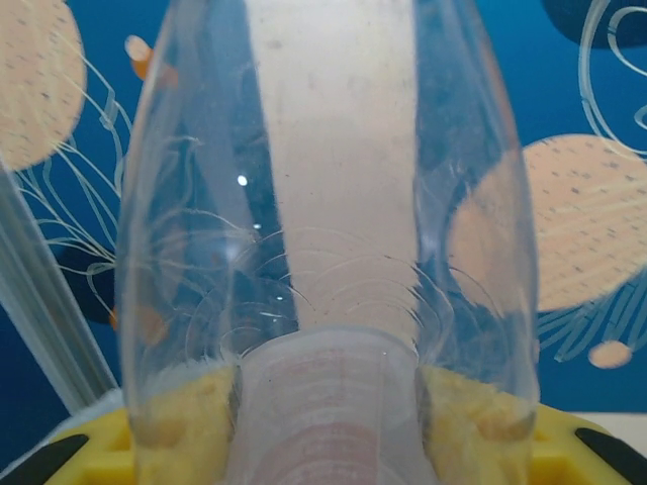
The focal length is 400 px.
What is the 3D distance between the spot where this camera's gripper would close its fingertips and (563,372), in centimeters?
41.4

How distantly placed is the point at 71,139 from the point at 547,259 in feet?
1.422

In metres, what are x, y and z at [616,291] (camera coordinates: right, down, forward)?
(0.266, 0.045, 0.358)

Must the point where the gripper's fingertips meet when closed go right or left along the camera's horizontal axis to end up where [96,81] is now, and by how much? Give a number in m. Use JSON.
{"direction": "left", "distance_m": 0.187}

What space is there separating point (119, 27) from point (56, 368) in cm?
36.5

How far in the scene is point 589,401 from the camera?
42.5 cm

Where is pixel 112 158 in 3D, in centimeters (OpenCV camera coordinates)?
(-18.8, -7.5, 35.1)

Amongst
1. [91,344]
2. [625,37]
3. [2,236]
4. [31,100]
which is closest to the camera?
[625,37]

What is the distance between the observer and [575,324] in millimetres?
380

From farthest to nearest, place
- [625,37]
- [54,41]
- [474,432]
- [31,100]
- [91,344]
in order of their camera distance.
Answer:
[91,344] → [31,100] → [54,41] → [625,37] → [474,432]

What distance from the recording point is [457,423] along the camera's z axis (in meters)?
0.070

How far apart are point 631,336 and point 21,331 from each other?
0.609 meters

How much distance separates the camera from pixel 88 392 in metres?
0.478

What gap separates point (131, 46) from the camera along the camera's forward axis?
0.999 ft

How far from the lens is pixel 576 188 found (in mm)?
318

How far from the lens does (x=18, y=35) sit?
308 mm

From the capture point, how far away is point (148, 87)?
314mm

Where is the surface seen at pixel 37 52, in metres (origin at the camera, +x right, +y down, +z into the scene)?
(-0.228, -0.151, 0.313)

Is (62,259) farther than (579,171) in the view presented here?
Yes

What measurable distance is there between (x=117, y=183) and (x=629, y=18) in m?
0.416

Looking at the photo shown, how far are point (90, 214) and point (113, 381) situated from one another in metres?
0.238

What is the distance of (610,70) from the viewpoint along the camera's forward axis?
0.907 feet

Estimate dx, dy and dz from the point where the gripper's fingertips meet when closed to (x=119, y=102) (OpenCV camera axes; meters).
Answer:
(-0.171, -0.150, 0.233)

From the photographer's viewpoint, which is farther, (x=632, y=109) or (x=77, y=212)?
(x=77, y=212)

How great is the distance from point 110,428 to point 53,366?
46.9cm

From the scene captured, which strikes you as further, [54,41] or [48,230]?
[48,230]

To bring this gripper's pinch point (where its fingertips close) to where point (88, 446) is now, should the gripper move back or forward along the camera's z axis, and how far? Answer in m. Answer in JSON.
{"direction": "back", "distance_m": 0.033}
